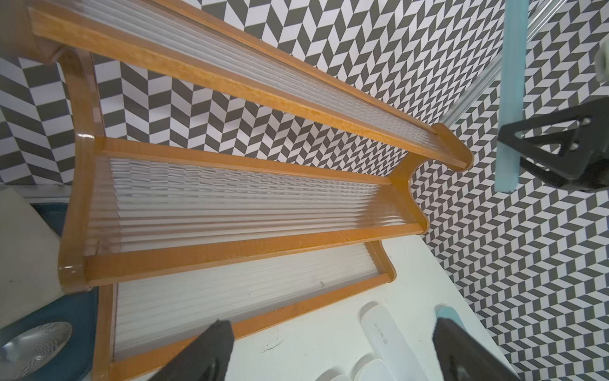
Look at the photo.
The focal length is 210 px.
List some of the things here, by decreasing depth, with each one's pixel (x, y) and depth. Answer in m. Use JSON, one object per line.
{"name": "light blue plastic object", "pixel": [445, 312], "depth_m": 0.567}
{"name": "white plastic object", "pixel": [389, 344], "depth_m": 0.421}

